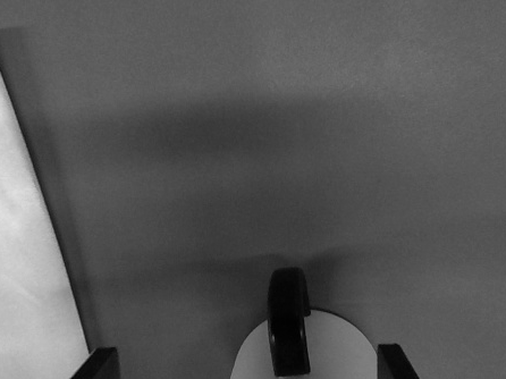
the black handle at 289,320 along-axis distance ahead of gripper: 2.9 cm
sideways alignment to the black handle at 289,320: Right: 1.6 cm
